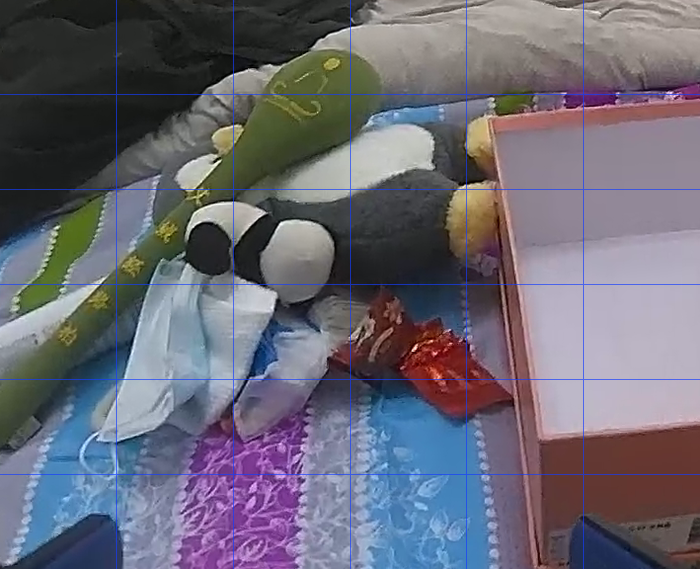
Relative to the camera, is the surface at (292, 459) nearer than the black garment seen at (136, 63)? Yep.
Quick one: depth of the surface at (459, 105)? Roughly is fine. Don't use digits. Seventy-nine centimetres.
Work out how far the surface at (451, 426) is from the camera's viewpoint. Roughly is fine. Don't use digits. Forty-four centimetres.
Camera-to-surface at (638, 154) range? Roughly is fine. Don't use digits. Fifty-five centimetres.
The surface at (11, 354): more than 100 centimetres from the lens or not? Nope.
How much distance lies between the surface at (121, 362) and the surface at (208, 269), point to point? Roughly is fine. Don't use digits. Fourteen centimetres.
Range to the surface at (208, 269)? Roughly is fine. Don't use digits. Forty-nine centimetres.
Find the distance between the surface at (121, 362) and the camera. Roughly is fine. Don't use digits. Fifty-seven centimetres.
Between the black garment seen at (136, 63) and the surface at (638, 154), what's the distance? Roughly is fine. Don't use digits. Fifty-three centimetres.
